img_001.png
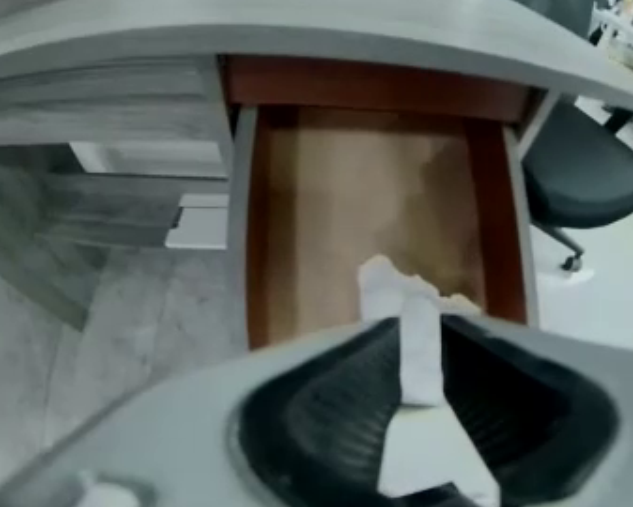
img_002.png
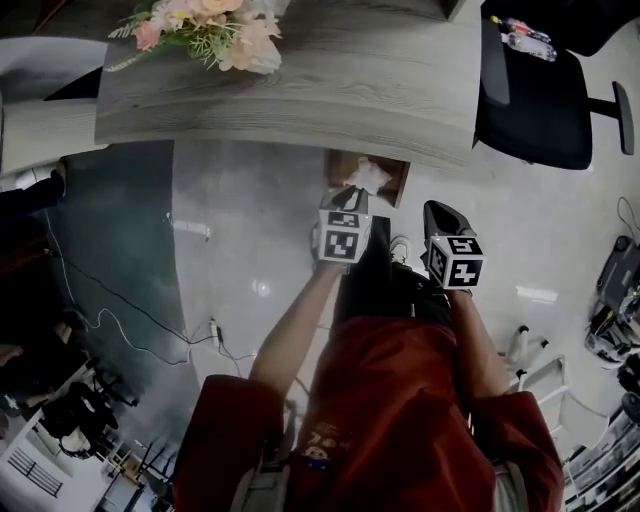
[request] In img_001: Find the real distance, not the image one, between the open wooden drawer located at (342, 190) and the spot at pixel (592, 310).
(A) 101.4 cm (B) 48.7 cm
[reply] A
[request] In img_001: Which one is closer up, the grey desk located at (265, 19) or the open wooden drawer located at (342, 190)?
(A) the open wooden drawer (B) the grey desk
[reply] B
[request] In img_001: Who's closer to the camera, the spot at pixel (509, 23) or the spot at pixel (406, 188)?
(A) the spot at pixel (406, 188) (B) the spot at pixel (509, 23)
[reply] B
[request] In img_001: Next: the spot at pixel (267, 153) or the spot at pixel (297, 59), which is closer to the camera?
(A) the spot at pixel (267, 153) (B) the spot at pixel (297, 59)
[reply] B
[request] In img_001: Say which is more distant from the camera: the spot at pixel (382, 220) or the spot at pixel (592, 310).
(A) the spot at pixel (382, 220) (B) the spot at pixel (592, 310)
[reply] B
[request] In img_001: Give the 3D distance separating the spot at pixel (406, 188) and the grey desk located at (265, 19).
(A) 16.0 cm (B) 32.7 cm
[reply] A
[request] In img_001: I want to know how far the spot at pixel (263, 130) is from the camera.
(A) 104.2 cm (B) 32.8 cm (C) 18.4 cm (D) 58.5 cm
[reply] C
